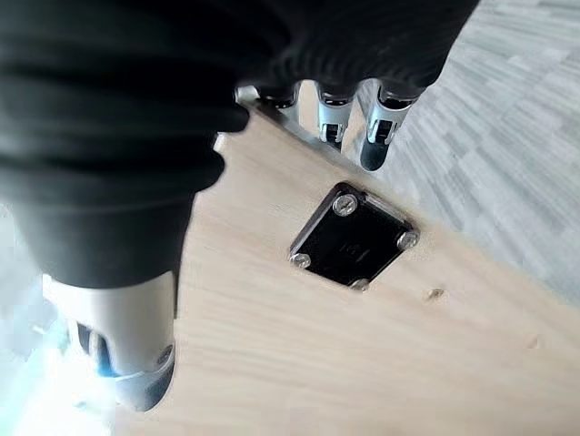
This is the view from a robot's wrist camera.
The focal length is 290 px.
Prompt: How far off is the surface at (519, 60) from the surface at (327, 55) in centimetres?
Response: Just about 160.6 cm.

Prompt: Which is the more faraway one, the surface at (265, 105) or the surface at (305, 32)?
Response: My answer is the surface at (265, 105).

Prompt: For this image, determine the depth of the surface at (519, 60). [centimetres]
Response: Depth: 123.7 cm.

